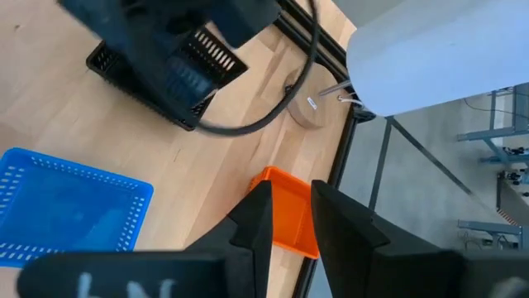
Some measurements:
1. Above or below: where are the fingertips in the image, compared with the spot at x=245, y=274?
above
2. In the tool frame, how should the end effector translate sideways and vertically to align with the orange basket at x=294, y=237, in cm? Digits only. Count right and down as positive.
4.7, 29.2
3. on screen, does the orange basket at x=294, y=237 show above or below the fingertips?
below
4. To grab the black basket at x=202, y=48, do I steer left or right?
left
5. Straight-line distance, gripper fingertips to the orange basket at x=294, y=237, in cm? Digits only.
44.7
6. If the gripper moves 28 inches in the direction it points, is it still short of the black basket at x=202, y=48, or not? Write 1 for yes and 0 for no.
0
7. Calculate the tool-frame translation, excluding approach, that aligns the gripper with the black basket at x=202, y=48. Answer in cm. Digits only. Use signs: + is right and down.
-10.0, -5.6
